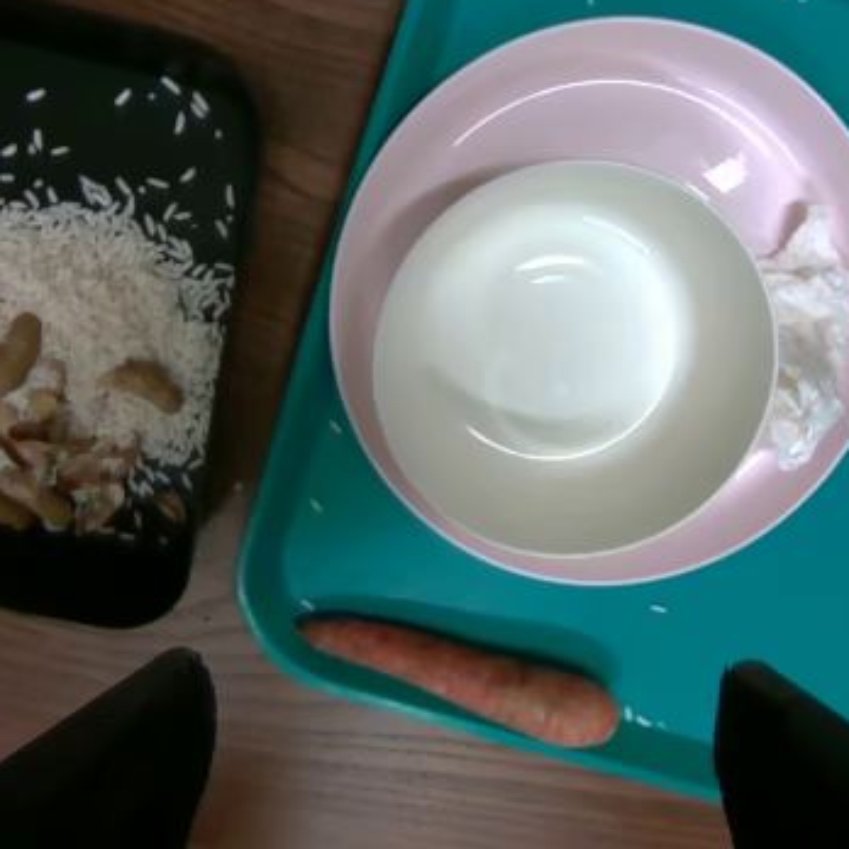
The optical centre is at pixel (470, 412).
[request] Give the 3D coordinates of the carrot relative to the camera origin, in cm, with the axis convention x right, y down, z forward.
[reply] (2.4, 10.6, 29.3)
